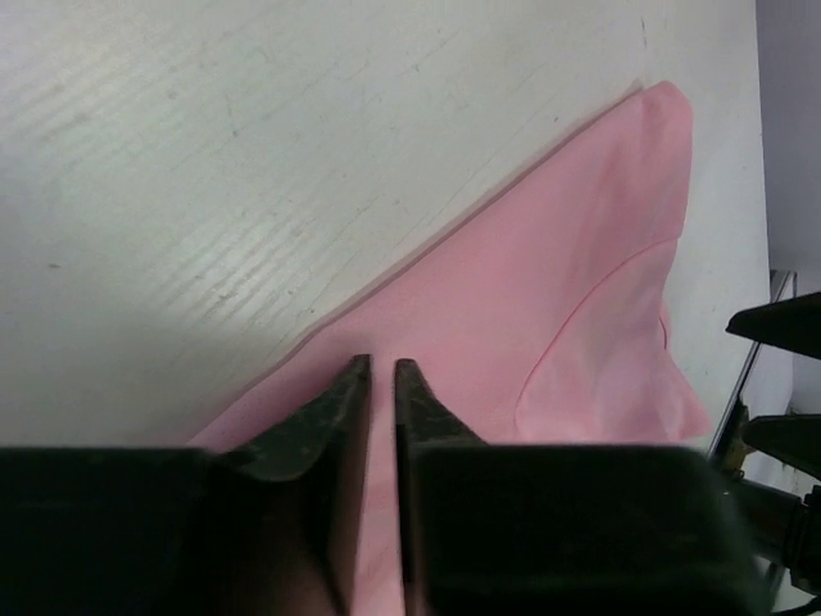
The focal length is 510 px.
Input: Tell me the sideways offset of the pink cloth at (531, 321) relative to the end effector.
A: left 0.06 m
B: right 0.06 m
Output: B
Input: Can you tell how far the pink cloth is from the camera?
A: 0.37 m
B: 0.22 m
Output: B
